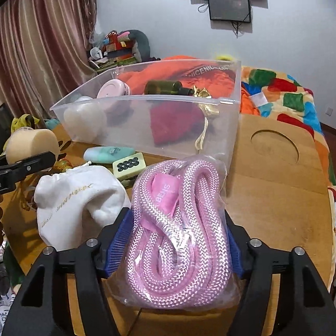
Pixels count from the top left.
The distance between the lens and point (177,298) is 5.8 cm.
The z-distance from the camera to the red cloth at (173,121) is 12.7 cm.
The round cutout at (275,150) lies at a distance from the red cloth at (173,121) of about 13.4 cm.
